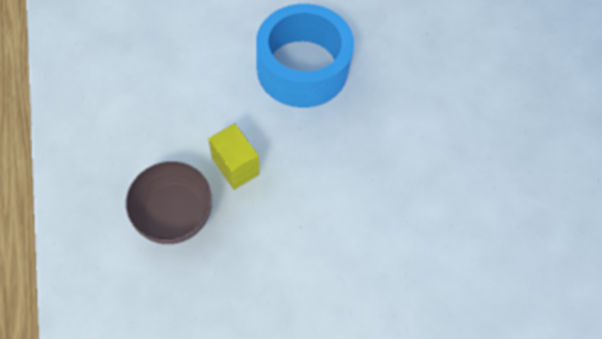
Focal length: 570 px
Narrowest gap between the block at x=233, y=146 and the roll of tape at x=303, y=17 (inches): 2.7 in
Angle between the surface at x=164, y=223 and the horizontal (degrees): 0°
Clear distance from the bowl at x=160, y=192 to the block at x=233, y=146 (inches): 0.9 in
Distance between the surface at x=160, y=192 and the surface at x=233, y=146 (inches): 3.5 in
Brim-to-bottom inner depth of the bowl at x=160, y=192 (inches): 1.2 in
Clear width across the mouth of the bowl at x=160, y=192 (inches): 3.1 in
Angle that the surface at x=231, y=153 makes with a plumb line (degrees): 89°
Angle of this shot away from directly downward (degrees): 26°
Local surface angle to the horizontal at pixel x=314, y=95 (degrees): 90°
